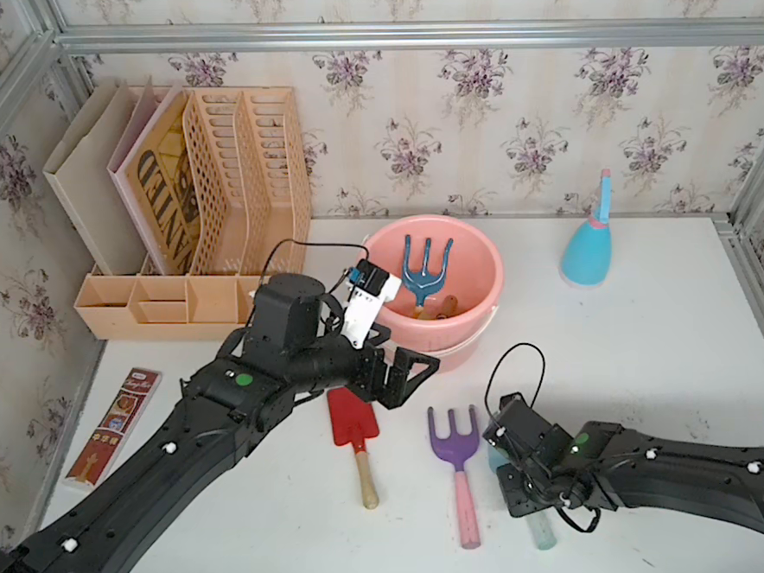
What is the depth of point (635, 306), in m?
1.107
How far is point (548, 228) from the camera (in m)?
1.261
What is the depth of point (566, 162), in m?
1.188
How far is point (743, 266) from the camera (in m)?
1.185
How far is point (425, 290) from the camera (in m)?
1.003
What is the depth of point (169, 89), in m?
0.984
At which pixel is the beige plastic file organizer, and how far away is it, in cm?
(250, 145), 108.8 cm
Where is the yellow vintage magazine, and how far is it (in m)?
(161, 182), 0.970 m
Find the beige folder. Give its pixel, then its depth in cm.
(79, 171), 86.9 cm
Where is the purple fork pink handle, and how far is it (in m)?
(455, 448), 0.914 m
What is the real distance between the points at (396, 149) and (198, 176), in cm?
35.2
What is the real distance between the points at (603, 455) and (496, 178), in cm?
70.0
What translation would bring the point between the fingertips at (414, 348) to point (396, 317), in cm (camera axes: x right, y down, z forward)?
-2.6, -3.3, 8.7
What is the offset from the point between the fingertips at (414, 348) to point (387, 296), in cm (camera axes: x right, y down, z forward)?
-2.9, -6.7, -7.7
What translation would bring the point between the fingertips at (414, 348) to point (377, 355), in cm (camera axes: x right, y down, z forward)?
-3.9, -0.4, -10.3
